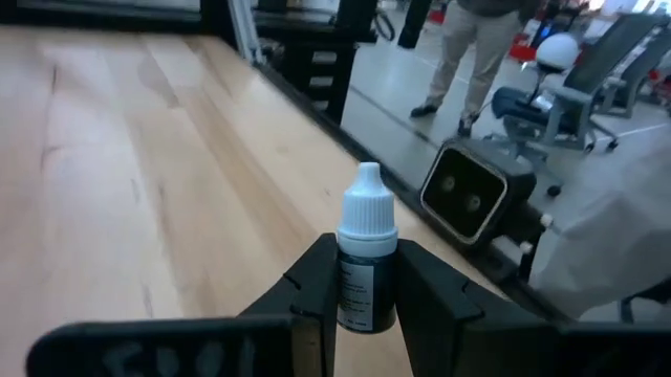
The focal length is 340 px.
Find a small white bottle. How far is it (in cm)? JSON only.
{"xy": [367, 229], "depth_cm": 9.1}
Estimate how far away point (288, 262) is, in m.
0.164
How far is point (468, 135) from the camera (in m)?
2.344
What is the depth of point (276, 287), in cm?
7.0
